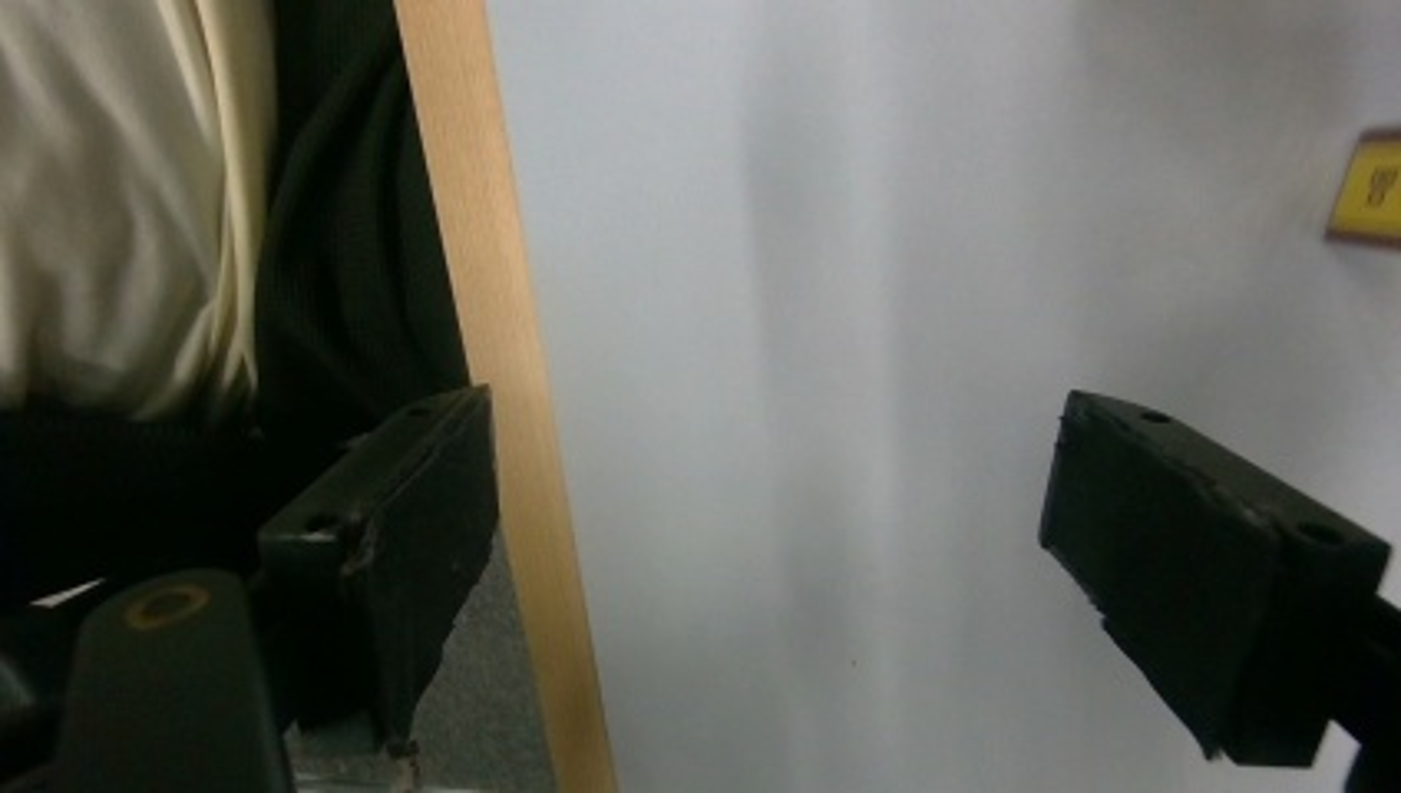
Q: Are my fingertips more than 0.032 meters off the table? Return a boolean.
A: true
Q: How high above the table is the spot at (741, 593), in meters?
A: 0.000 meters
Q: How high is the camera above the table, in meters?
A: 0.183 meters
